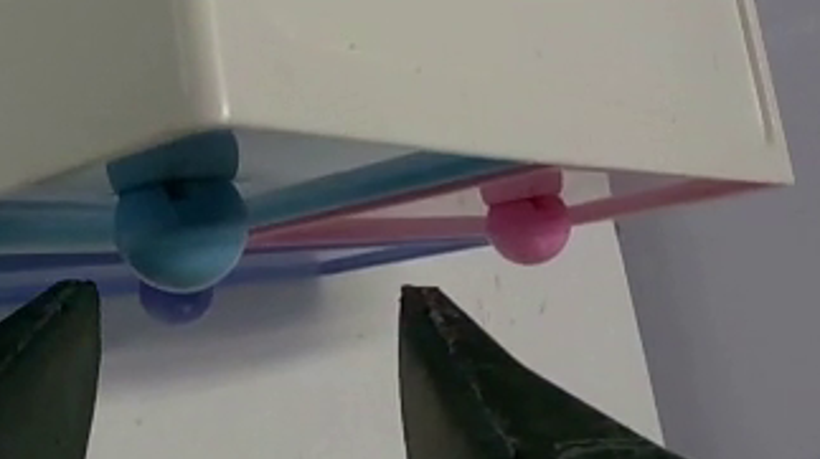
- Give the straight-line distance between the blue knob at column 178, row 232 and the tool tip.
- Roughly 1.8 centimeters
